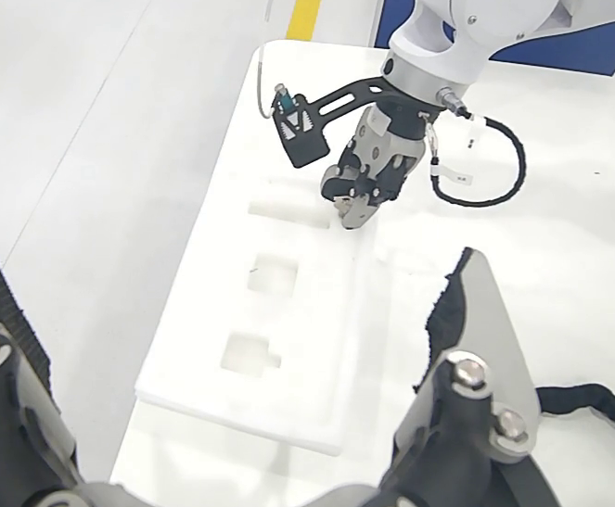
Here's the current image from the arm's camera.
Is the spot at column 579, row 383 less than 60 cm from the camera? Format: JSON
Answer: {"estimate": true}
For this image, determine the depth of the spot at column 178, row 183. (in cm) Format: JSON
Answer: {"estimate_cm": 129.0}
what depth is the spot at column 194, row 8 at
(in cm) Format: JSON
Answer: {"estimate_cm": 170.0}
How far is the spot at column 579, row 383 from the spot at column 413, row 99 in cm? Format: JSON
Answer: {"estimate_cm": 33.4}
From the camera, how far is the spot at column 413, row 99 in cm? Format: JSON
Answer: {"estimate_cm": 38.5}
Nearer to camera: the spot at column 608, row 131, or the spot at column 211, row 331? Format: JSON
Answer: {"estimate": "spot at column 211, row 331"}
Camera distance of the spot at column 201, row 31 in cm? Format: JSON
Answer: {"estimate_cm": 163.0}
